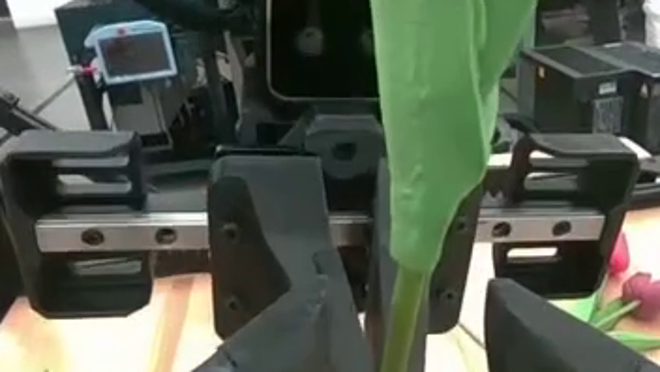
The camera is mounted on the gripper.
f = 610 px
The green stem at pixel (x=413, y=279) lies roughly 0.5 cm from the fingertips.
